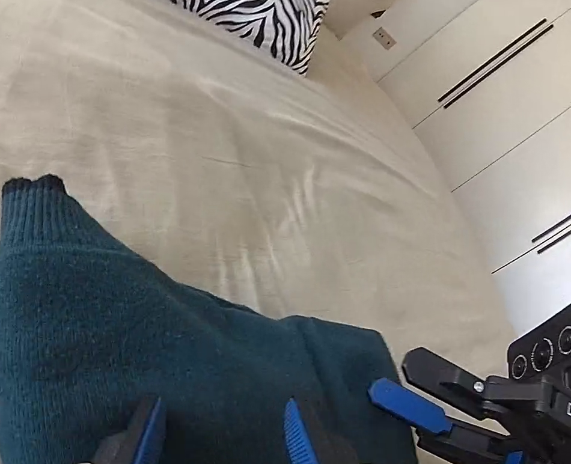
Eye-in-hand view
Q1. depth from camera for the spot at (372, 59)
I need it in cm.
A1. 224.1 cm

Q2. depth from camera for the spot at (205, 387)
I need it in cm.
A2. 15.1 cm

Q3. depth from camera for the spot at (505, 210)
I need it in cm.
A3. 169.2 cm

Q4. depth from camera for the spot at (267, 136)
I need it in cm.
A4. 40.8 cm

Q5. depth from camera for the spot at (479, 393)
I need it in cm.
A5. 16.0 cm

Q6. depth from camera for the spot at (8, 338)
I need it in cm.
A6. 10.6 cm

